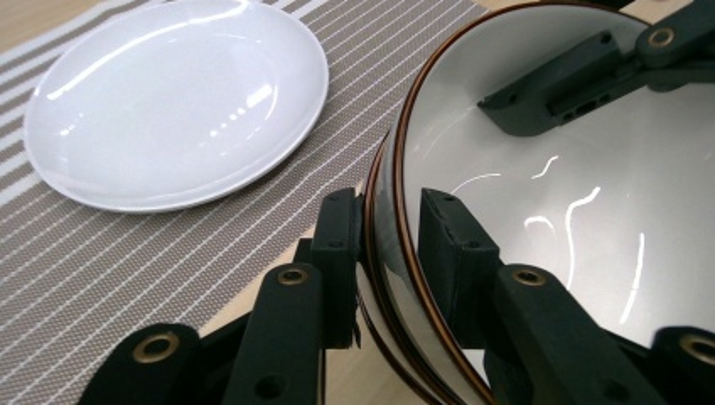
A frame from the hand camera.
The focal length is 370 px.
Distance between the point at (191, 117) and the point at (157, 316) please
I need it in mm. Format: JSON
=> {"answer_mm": 133}
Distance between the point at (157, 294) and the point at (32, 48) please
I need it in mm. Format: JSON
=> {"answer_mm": 261}
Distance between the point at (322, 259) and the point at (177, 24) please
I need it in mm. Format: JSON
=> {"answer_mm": 300}
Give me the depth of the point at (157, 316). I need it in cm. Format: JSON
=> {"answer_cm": 18.9}
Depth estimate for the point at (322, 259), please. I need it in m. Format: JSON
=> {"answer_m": 0.075}
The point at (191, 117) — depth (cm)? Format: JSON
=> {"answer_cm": 25.0}
